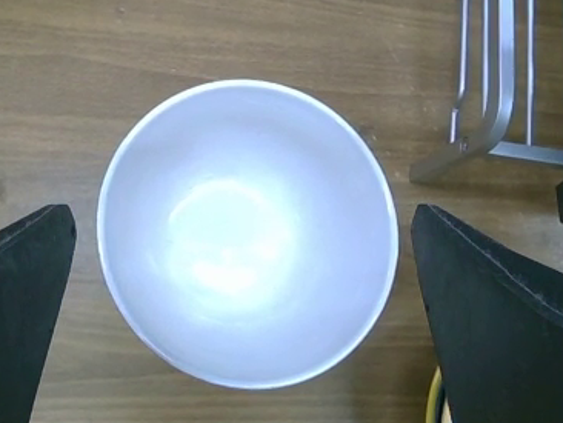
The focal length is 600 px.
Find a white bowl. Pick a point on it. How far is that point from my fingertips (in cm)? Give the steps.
Where the fingertips would meet: pixel (241, 221), depth ≈ 14.9 cm
White bowl: pixel (251, 239), depth ≈ 28.6 cm
Forward = object depth - fingertip depth = 28.6 - 14.9 = 13.7 cm
Right of the fingertips ≈ -0.1 cm
Down from the fingertips ≈ 2.6 cm
Total distance = sqrt(forward^2 + right^2 + down^2) = sqrt(13.7^2 + (-0.1)^2 + 2.6^2) = 13.9 cm
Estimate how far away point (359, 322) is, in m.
0.23
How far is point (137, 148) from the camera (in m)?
0.23
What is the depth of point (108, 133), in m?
0.32
